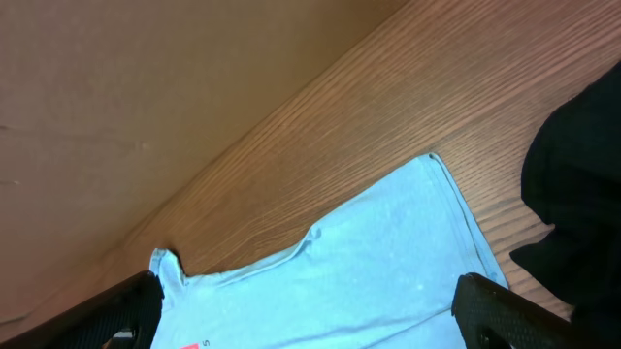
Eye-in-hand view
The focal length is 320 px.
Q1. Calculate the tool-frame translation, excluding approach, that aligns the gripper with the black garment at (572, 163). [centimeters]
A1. right: 22.6, down: 3.2

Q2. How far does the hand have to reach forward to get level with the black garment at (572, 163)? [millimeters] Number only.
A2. 177

